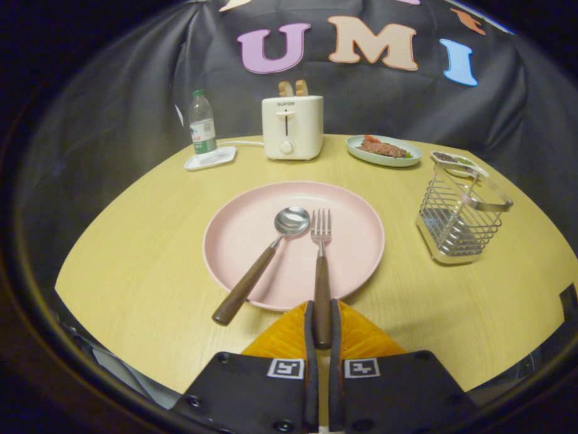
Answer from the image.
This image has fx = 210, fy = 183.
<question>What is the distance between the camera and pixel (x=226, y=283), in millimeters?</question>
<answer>The depth is 173 mm.</answer>
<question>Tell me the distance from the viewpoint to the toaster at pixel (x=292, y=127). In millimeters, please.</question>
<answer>387 mm.</answer>
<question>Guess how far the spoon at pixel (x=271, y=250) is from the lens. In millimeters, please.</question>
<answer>The depth is 198 mm.</answer>
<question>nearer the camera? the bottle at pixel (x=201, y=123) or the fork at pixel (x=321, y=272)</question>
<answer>That would be the fork.</answer>
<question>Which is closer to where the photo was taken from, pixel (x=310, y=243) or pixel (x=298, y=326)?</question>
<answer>The nearer one is pixel (x=298, y=326).</answer>
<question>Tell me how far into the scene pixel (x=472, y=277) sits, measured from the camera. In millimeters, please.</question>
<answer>Depth: 161 mm.</answer>
